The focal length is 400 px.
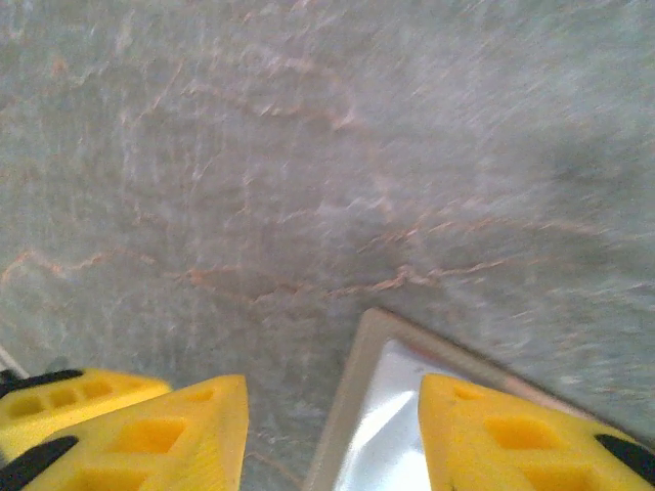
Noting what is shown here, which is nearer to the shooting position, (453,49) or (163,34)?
(453,49)

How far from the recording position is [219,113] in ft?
0.654

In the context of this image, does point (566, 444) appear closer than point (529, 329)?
Yes

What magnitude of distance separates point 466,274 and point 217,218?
0.128m

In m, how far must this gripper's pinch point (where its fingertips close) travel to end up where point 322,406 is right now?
0.107

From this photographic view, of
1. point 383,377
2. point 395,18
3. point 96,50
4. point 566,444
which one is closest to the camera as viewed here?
point 566,444

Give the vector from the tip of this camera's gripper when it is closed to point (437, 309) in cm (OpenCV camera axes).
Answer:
(4.1, -0.9, 6.2)

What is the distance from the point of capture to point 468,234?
0.478ft

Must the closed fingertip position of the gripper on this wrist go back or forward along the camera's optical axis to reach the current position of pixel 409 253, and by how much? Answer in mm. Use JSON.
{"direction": "forward", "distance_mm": 65}

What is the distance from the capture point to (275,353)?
20.2cm

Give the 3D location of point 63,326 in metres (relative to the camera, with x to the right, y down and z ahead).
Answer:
(-0.212, 0.067, 0.314)

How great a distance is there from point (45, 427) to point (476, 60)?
19.8cm

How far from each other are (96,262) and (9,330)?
0.179 m

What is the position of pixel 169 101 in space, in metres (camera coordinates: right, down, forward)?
(-0.088, -0.076, 0.216)

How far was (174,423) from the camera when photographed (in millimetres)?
71

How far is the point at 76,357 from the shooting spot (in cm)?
31.0

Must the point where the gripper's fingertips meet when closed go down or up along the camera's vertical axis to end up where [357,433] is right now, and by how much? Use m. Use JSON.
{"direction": "down", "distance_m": 0.052}

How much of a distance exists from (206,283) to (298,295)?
6.3cm

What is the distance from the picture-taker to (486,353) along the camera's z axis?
14.8 centimetres

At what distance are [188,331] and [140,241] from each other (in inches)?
2.53

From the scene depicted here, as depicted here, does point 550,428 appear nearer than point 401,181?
Yes

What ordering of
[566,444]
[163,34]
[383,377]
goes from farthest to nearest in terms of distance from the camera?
[163,34] → [383,377] → [566,444]

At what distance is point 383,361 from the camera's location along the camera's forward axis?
0.171m

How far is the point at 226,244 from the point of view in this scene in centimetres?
20.9

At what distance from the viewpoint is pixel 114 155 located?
24.9 cm

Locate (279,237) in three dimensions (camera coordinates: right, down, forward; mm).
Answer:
(-25, -2, 190)
